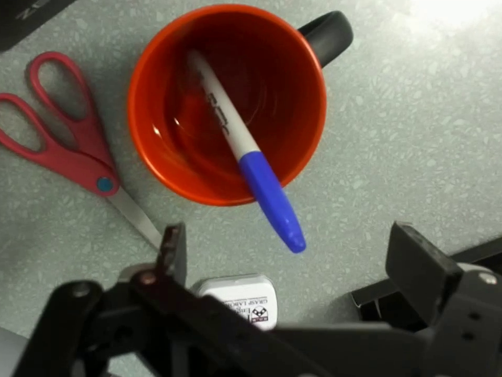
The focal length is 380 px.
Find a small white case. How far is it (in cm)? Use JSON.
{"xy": [245, 291], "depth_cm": 27.7}
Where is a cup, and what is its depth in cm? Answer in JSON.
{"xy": [266, 56], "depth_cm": 20.0}
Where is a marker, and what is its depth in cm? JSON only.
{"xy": [259, 176], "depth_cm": 16.1}
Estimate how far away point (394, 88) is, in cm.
25.1
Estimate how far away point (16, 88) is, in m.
0.236
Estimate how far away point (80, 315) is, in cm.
9.8
